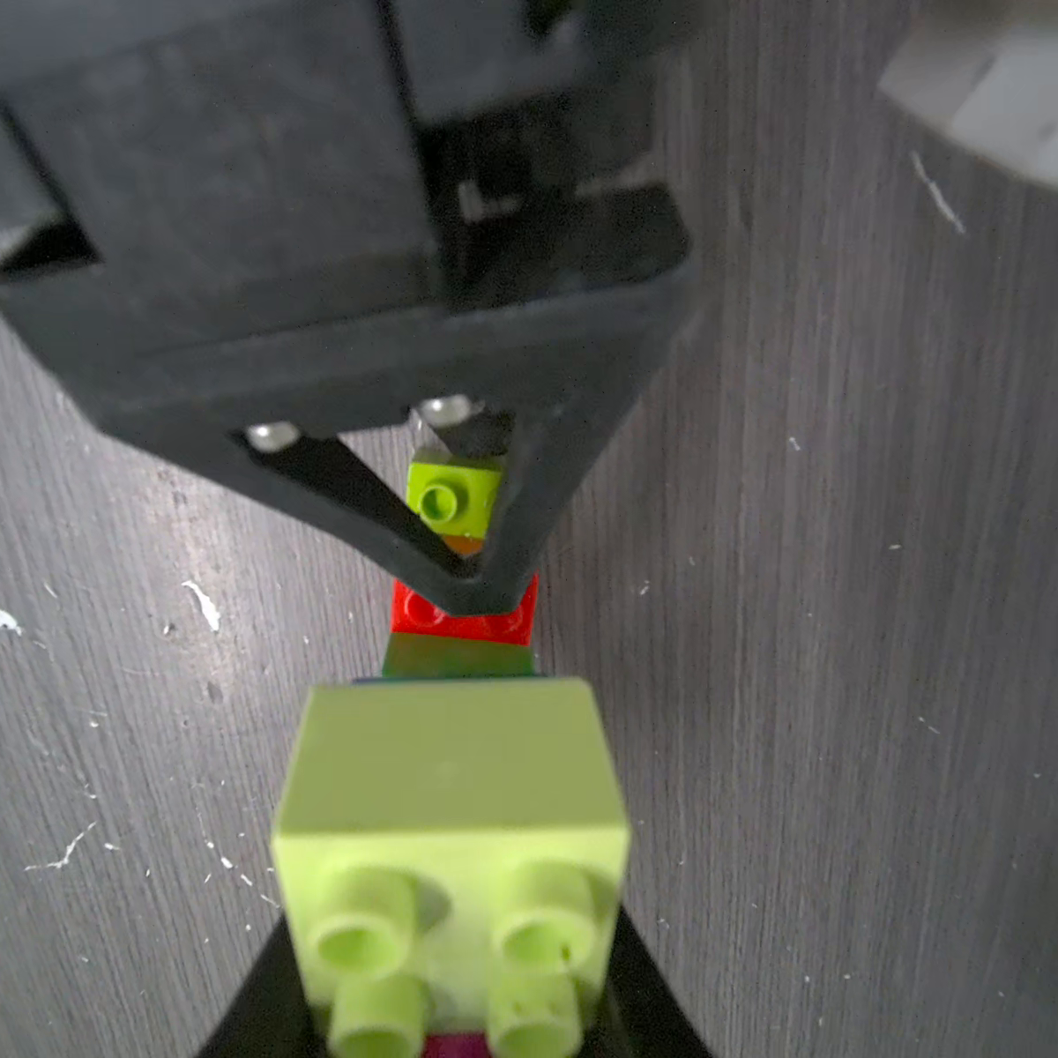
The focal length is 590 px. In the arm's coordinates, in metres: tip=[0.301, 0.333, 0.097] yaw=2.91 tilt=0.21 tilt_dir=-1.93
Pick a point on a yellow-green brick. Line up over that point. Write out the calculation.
Yellow-green brick: at (451, 795)
Where the gripper would land: (474, 872)
Offset right in the image: about -0.004 m
Offset up in the image: about 0.034 m
Image right, in the arm's axes = (cos(yaw), sin(yaw)) = (cos(2.91), sin(2.91)) = (-0.973, 0.230)
Image up, in the arm's axes = (-sin(yaw), cos(yaw)) = (-0.230, -0.973)
Move = offset right * image right + offset up * image up = -0.004 * (-0.973, 0.230) + 0.034 * (-0.230, -0.973) = (-0.004, -0.034) m
Goal = tip + move = (0.301, 0.333) + (-0.004, -0.034) = (0.297, 0.299) m
Distance to move = sqrt((-0.004)^2 + (-0.034)^2) = 0.034 m
Lined up to begin with (within 0.02 m)? 0.034 >= 0.02, so no
